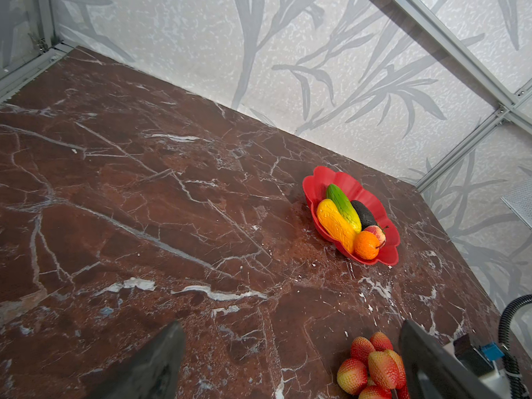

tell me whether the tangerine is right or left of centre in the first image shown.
right
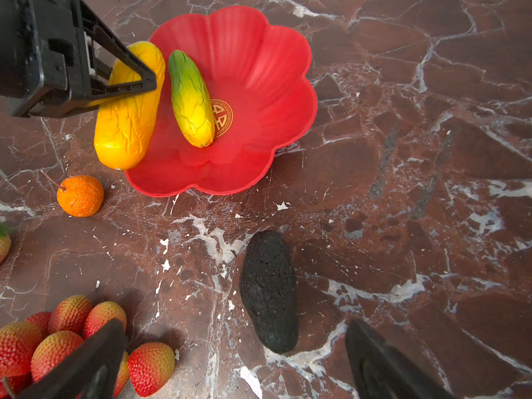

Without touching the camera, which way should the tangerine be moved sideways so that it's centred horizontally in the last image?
right
